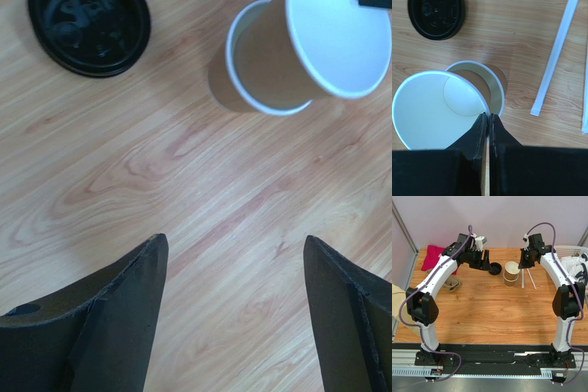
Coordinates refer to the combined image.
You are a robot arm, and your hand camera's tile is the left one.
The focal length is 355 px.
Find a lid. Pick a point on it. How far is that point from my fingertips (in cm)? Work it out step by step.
Where the fingertips would meet: pixel (235, 244), depth: about 14.9 cm
Lid: pixel (89, 32), depth: about 29.1 cm
Ahead = object depth - fingertip depth = 29.1 - 14.9 = 14.2 cm
Right of the fingertips: about -12.1 cm
Down from the fingertips: about -15.7 cm
Total distance = sqrt(ahead^2 + right^2 + down^2) = sqrt(14.2^2 + (-12.1)^2 + (-15.7)^2) = 24.4 cm
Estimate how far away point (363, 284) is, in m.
0.09
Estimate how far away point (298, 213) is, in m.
0.41
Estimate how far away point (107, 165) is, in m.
0.32
